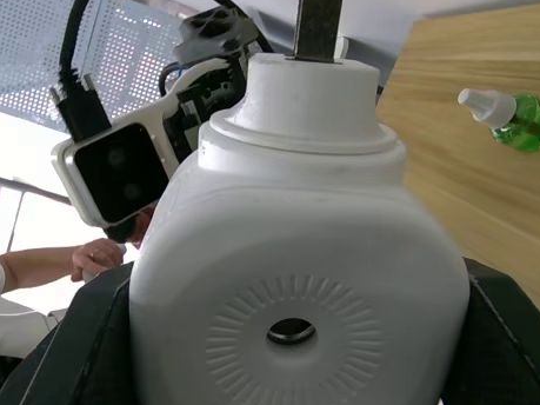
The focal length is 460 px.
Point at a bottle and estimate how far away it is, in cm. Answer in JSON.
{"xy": [524, 121], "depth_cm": 37.1}
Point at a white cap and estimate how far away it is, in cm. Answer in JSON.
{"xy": [493, 108], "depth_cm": 37.3}
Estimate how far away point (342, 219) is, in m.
0.068
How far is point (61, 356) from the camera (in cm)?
6.3
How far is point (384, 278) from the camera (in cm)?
7.1
